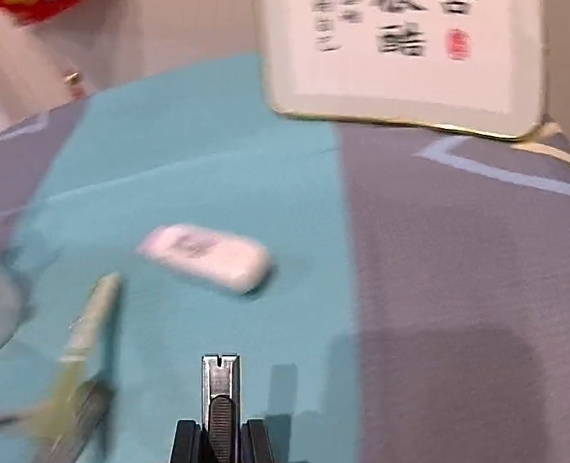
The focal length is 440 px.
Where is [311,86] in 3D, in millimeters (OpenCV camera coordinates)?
(21, -102, 302)

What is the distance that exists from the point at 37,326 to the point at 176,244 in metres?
0.10

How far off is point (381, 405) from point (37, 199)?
0.31 meters

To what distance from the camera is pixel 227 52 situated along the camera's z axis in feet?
2.08

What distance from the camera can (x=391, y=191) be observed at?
0.808 feet

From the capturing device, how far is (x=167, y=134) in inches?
13.59

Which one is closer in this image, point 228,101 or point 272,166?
point 272,166

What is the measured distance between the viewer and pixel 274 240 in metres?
0.24

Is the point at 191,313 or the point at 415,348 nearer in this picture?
the point at 415,348

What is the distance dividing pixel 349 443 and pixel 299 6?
0.27 m

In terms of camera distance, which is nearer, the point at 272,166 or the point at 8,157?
the point at 272,166

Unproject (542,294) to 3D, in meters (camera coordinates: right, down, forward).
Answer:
(0.122, 0.023, 0.183)

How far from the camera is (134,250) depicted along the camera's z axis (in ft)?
0.85

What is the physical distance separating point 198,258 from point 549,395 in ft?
0.57

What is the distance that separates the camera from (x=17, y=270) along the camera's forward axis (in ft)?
0.90

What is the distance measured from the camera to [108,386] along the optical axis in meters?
0.19

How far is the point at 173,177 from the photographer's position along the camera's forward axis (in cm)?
30.1

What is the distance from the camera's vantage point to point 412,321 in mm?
188

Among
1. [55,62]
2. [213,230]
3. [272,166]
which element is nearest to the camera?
[213,230]

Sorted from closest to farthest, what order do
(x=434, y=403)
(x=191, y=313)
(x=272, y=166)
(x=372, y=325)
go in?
(x=434, y=403) < (x=372, y=325) < (x=191, y=313) < (x=272, y=166)

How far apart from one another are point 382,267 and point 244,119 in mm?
176

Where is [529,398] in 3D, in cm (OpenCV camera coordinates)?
(10.2, 6.1, 15.2)

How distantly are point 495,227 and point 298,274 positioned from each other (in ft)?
0.35
